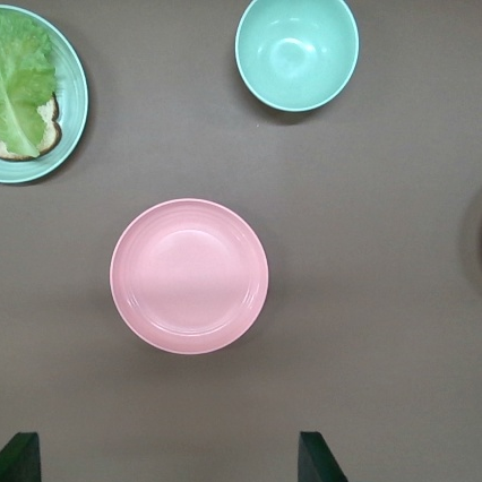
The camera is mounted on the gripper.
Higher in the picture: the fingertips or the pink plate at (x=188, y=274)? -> the pink plate at (x=188, y=274)
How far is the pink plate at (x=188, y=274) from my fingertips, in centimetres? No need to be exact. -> 41 centimetres
